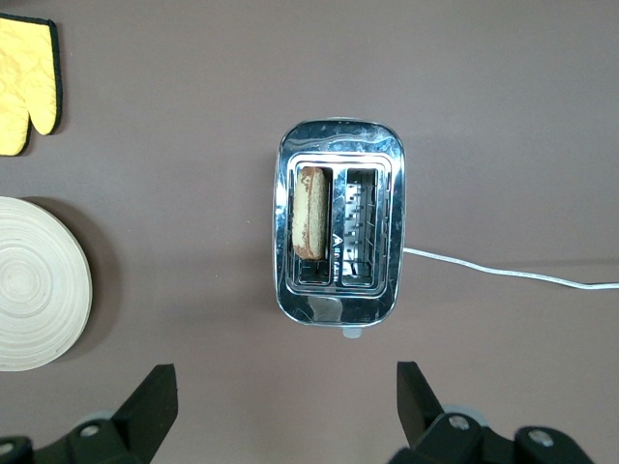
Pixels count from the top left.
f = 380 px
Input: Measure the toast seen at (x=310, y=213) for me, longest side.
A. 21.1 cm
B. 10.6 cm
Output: B
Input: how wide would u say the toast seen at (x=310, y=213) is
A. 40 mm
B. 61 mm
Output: A
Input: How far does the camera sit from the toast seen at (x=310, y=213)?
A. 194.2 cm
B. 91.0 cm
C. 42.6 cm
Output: C
